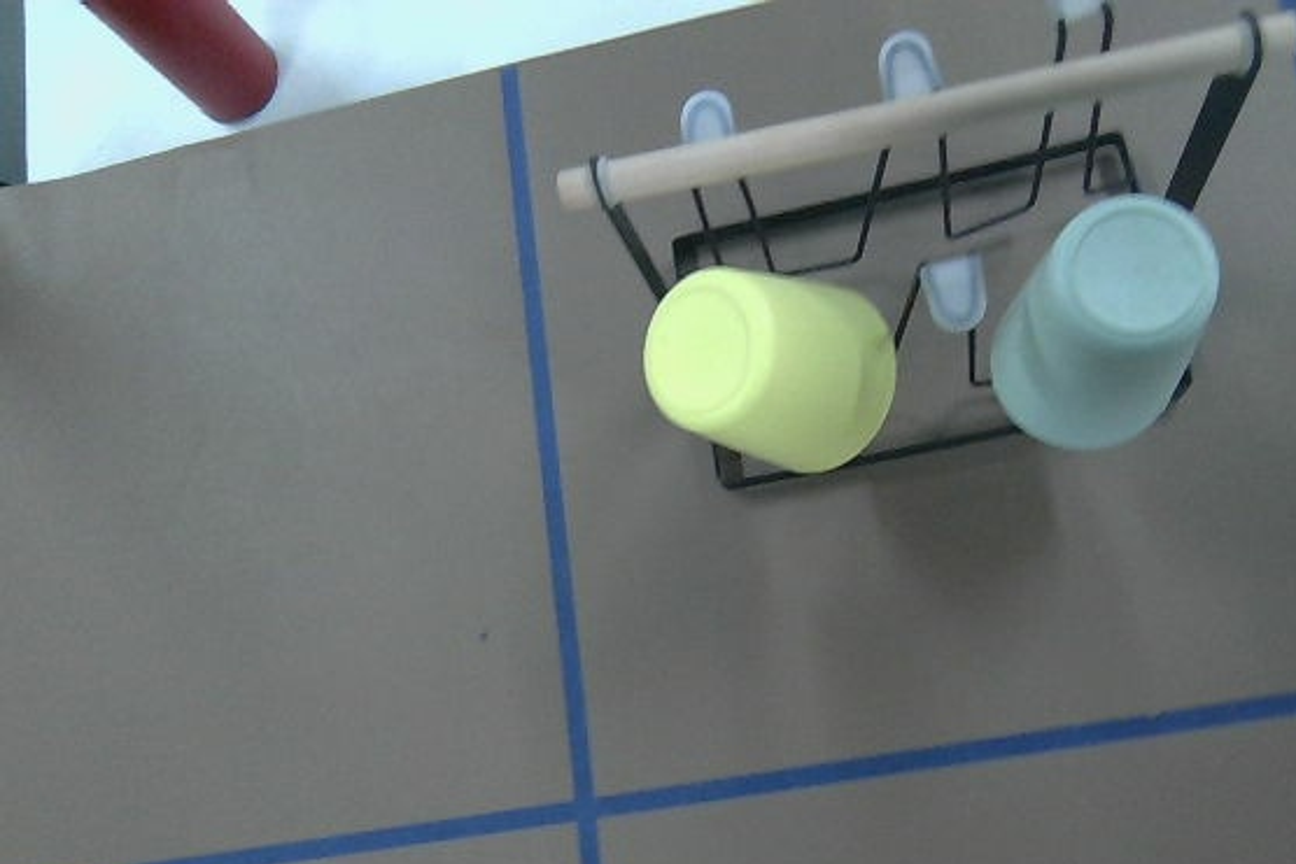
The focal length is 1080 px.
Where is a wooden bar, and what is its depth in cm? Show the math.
Position in the image: (933, 105)
Edge pixels: (560, 195), (1253, 44)
Size in pixels = √((1253 - 560)² + (195 - 44)²) = 709 px
True size ≈ 23.7 cm
Depth = focal length × true size / size in pixels = 1080 × 23.7 / 709 = 36.1 cm
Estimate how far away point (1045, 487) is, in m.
0.509
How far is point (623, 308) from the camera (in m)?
0.556
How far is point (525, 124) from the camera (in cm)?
57.7
